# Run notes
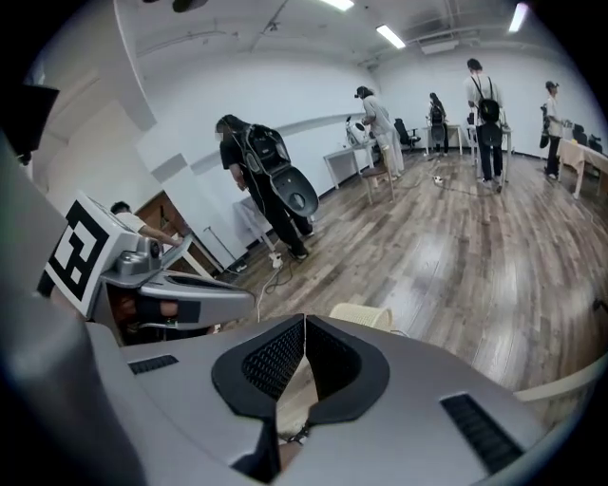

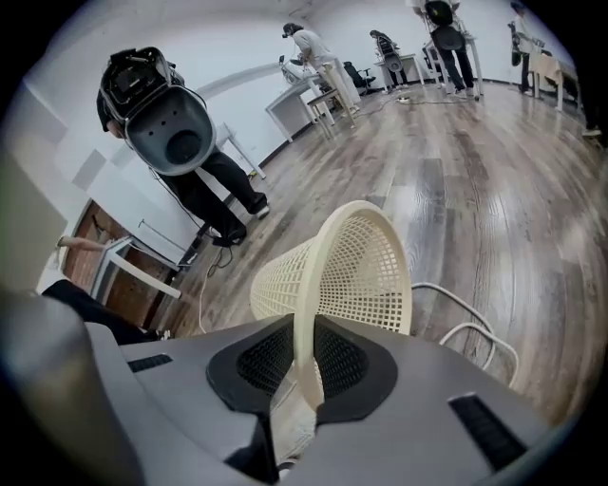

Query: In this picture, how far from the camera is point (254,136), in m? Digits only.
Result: 1.78
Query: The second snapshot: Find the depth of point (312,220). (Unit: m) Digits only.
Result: 0.60
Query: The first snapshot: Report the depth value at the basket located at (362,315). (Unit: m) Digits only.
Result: 0.57
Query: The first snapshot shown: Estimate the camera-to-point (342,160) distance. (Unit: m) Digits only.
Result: 2.79
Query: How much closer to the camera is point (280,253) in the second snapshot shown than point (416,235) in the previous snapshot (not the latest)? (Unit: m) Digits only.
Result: 0.47
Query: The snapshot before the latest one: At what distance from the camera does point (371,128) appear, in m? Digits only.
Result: 1.79
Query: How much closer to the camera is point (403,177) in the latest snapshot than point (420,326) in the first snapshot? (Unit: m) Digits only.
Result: 0.09
